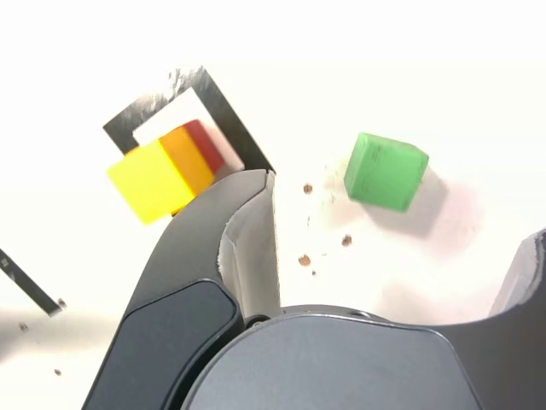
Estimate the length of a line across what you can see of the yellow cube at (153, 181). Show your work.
Physical size ≈ 5.5 cm
Opposite edges: (125, 200), (199, 151)
Apparent size = √((199 - 125)² + (200 - 151)²) = 89 px
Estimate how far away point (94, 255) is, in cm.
31.0
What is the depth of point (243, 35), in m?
0.23
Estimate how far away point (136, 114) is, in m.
0.26
